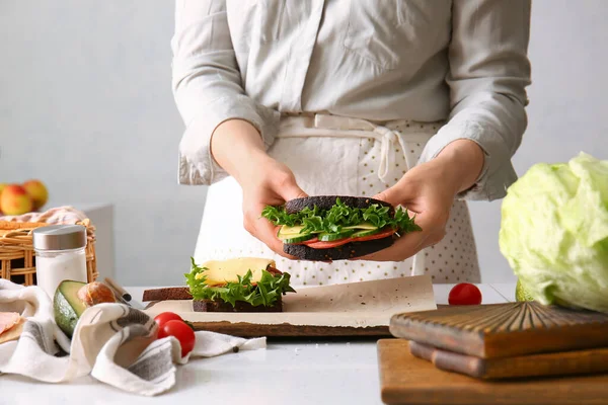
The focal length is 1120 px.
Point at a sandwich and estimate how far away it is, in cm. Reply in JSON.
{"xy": [338, 226], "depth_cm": 126.8}
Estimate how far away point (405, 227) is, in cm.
132.9
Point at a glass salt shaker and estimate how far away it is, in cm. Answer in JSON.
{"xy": [59, 255], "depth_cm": 126.5}
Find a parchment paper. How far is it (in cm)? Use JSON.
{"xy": [329, 304], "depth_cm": 134.4}
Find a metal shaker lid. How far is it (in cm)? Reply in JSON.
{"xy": [59, 237], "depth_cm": 123.7}
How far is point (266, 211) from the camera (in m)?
1.365
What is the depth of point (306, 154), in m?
1.587
